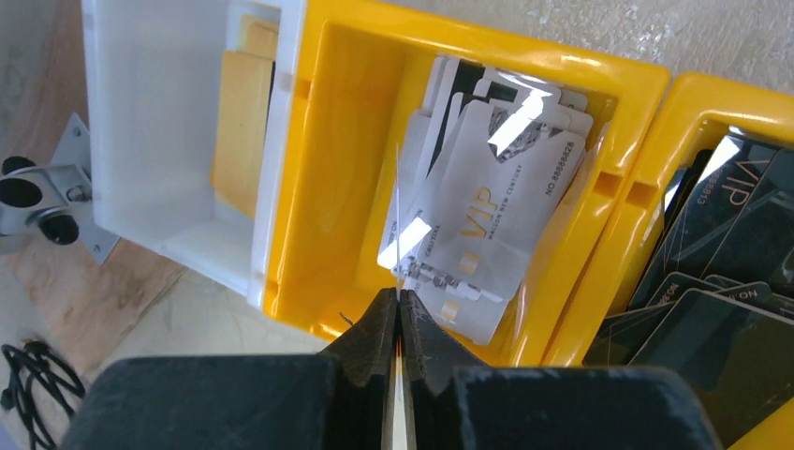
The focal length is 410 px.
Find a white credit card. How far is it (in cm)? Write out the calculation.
Location: (508, 173)
Edge pixels: (452, 275), (528, 122)
Apparent span = sqrt((528 - 452)**2 + (275 - 122)**2) = 171 px
Physical span ~ 8.3 cm
Distance from the camera = focal length * physical span / apparent span = 410 * 8.3 / 171 = 19.9 cm
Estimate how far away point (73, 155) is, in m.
0.344
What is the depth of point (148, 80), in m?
0.213
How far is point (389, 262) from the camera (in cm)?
22.9
